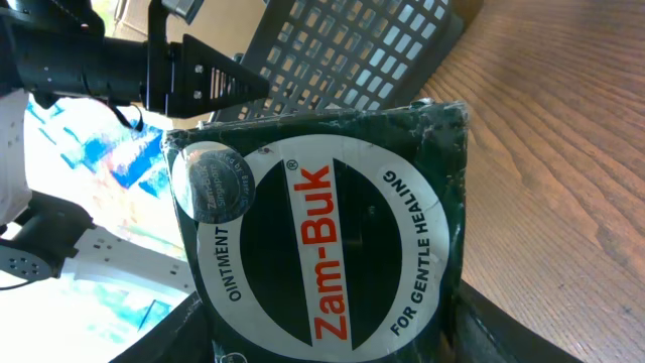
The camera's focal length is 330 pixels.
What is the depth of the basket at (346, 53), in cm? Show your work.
True span ~ 32.2 cm
Edges: (242, 61), (453, 45)
Span in the image = sqrt((453 - 242)**2 + (61 - 45)**2) = 212 px
Depth = focal length * true span / span in the image = 330 * 32.2 / 212 = 50.1 cm
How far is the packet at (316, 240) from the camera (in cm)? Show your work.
True span ~ 6.1 cm
Edges: (187, 253), (464, 227)
Span in the image = sqrt((464 - 187)**2 + (253 - 227)**2) = 278 px
Depth = focal length * true span / span in the image = 330 * 6.1 / 278 = 7.2 cm
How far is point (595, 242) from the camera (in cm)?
22.3
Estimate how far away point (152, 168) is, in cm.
101.0
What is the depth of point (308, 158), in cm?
6.8
